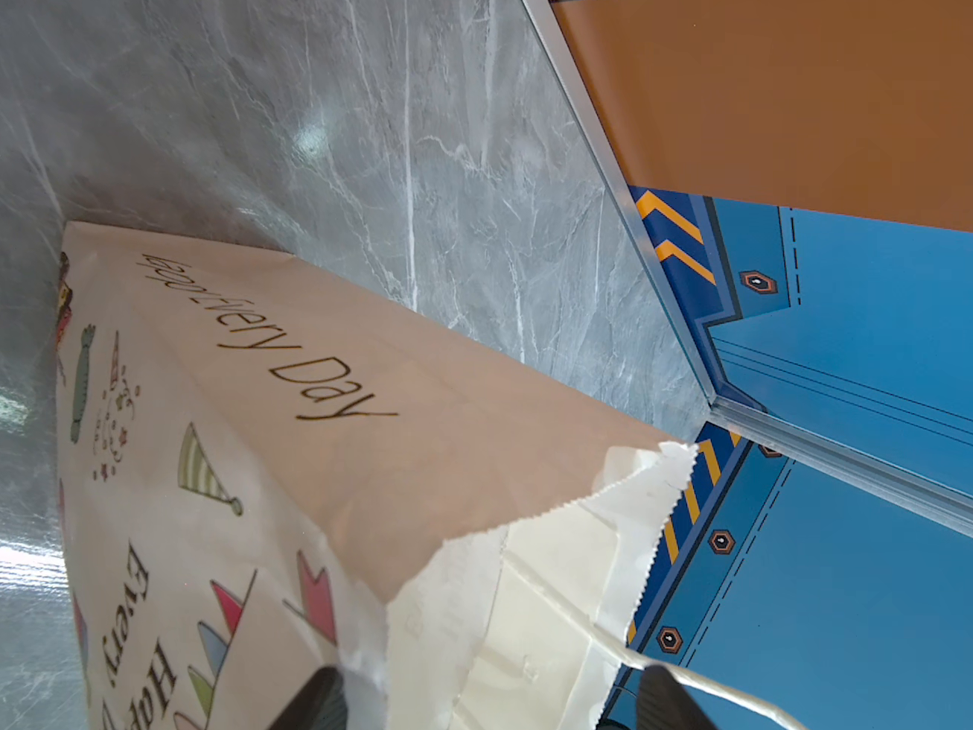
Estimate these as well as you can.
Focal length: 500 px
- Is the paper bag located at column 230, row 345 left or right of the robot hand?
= left
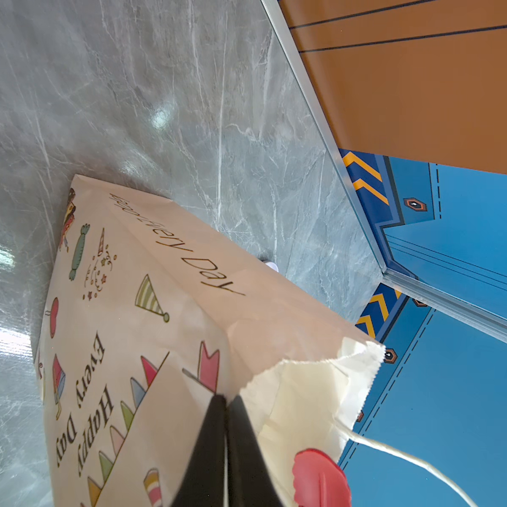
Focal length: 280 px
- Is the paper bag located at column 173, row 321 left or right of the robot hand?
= left
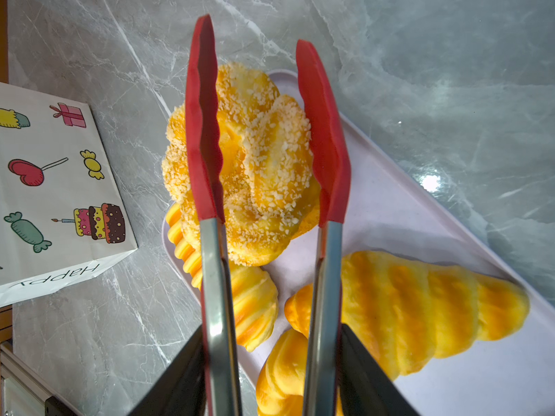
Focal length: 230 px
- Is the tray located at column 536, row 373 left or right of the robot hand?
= right
